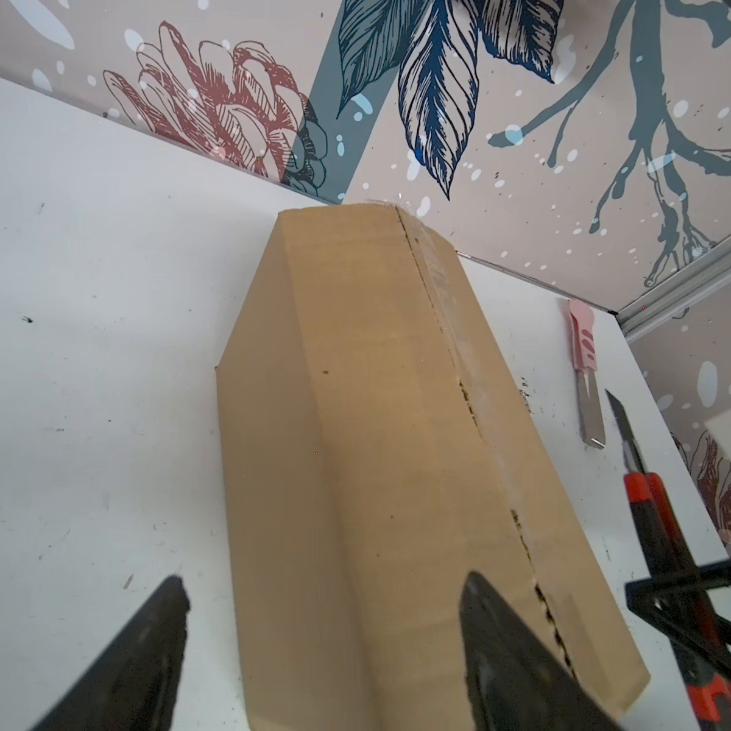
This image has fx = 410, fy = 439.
Holding the camera still, in which sideways direction must the red-and-black utility knife at (x=719, y=704) be moved to be centred in the image?

Left.

To get the red-and-black utility knife at (x=719, y=704) onto the box at (x=394, y=485), is the required image direction down or up?

Up.

If the red-and-black utility knife at (x=719, y=704) stays put, which way does the box at (x=394, y=485) go to reach it, right or left?

Right.

